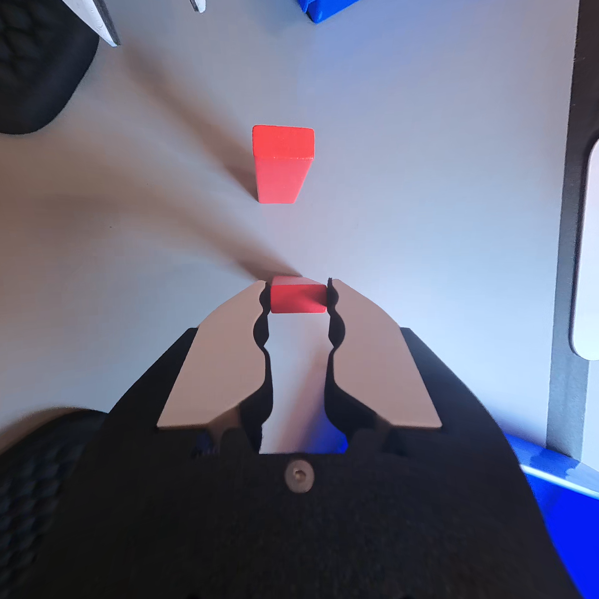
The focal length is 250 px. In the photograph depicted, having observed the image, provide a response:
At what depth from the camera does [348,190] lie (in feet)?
0.710

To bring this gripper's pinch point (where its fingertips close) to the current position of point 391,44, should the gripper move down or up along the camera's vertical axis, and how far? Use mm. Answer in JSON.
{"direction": "up", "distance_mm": 200}

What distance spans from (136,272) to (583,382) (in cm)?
46.0

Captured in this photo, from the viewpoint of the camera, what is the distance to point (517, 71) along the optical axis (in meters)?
0.221

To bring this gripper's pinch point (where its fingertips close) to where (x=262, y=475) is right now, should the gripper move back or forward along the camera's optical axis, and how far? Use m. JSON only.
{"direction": "back", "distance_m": 0.095}

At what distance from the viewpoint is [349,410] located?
0.069 m

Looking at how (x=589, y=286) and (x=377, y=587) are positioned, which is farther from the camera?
(x=589, y=286)

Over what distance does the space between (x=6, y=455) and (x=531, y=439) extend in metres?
0.486

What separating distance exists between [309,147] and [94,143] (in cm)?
17.7

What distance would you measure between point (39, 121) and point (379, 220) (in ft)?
0.867

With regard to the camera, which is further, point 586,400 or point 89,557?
point 586,400

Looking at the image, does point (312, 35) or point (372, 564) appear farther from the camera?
point (312, 35)

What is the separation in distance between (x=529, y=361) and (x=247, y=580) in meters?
0.333

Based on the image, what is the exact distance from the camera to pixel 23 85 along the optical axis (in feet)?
0.538

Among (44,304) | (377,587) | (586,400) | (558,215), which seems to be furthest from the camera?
(586,400)

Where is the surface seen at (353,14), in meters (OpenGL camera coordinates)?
(0.043, 0.226, -0.199)

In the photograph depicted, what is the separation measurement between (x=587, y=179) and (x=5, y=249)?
504mm

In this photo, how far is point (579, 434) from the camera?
0.281 m

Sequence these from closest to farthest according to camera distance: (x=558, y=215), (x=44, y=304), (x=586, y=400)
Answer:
(x=44, y=304) < (x=558, y=215) < (x=586, y=400)

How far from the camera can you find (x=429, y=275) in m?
0.235

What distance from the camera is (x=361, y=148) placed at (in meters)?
0.213

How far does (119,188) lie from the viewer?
0.194 meters

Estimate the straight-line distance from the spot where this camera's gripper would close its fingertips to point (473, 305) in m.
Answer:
0.198

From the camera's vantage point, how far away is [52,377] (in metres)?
0.205

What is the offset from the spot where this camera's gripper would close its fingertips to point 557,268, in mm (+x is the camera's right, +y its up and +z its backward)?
(259, 22, -107)

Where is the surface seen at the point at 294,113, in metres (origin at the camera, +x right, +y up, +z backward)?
(-0.004, 0.151, -0.203)

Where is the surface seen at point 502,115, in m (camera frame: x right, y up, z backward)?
(0.181, 0.164, -0.225)
